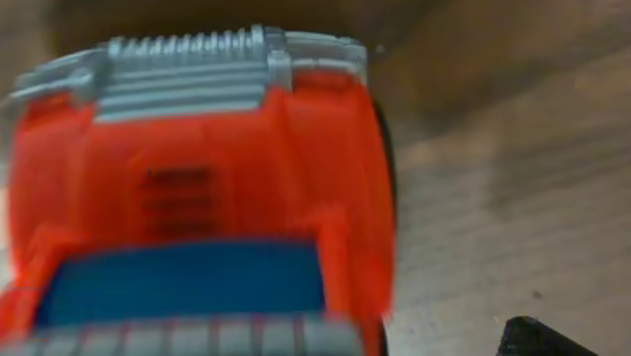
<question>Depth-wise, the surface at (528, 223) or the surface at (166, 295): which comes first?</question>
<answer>the surface at (166, 295)</answer>
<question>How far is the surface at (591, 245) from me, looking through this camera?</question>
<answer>roughly 0.13 m</answer>
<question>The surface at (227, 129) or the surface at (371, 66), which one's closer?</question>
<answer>the surface at (227, 129)</answer>
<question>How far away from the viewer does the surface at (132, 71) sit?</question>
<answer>roughly 0.08 m</answer>
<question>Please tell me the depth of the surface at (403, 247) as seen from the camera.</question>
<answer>roughly 0.12 m</answer>
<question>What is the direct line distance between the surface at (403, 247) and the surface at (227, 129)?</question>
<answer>roughly 0.06 m</answer>
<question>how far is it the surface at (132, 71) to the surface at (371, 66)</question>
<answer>roughly 0.05 m</answer>
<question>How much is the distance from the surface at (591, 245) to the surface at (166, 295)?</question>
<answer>roughly 0.10 m</answer>
